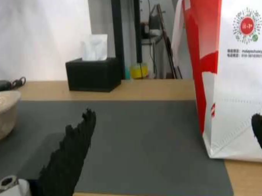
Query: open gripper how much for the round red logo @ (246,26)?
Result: approximately 2.3 centimetres
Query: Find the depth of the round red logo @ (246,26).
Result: approximately 32.2 centimetres
